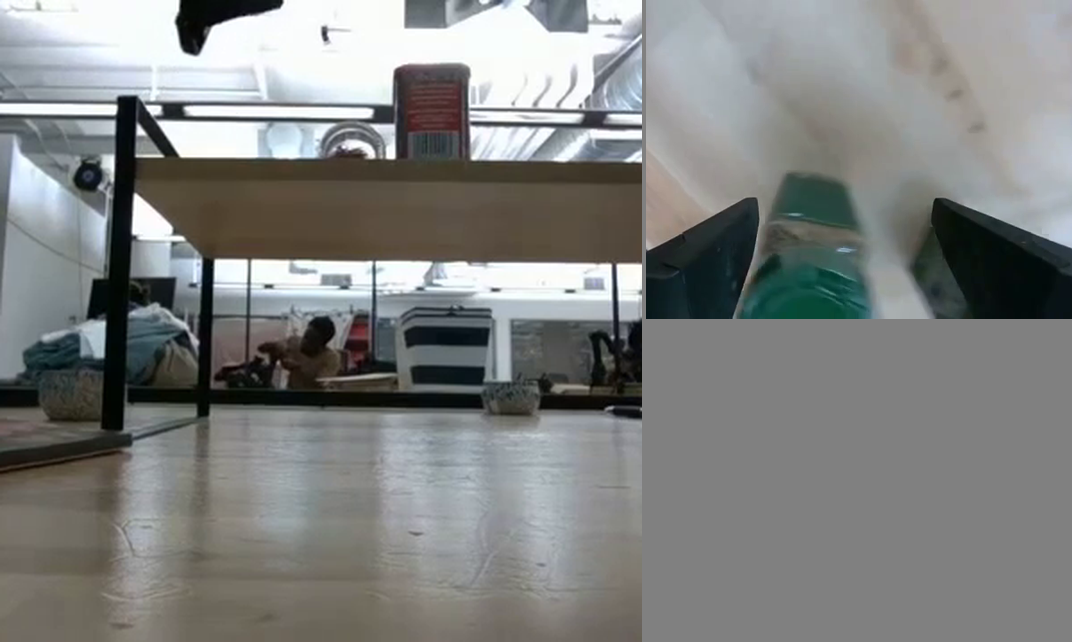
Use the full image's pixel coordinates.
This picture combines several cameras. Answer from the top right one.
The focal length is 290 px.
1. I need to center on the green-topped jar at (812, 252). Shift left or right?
left
